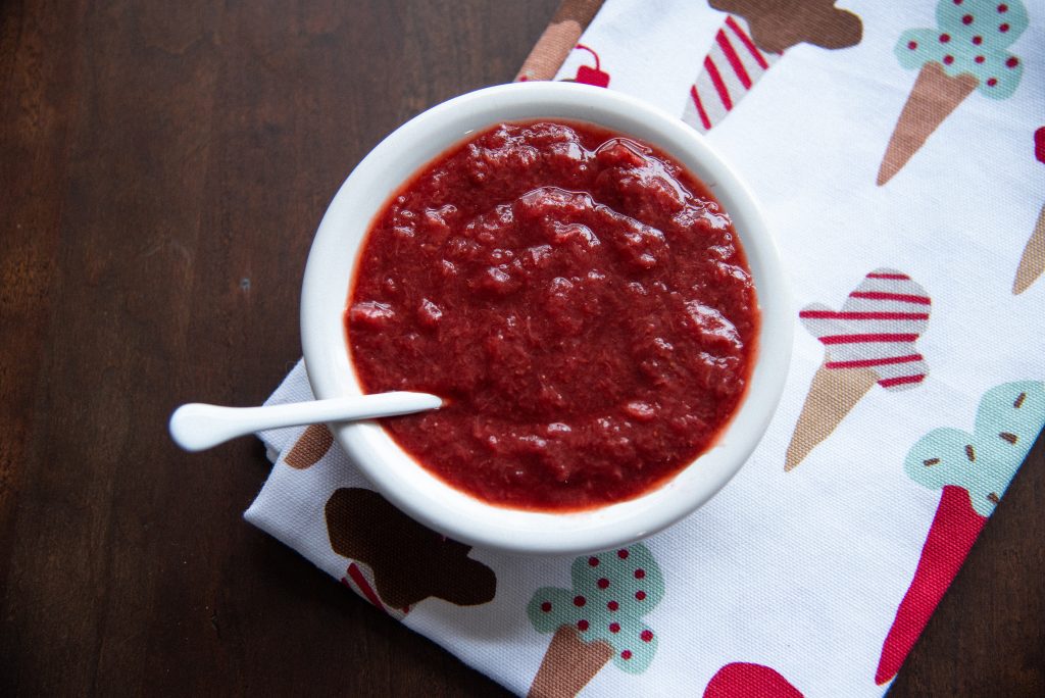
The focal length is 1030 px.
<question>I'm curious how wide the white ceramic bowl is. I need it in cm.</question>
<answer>Around 12.4 centimeters.</answer>
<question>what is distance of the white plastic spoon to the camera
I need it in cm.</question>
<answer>Around 25.6 centimeters.</answer>
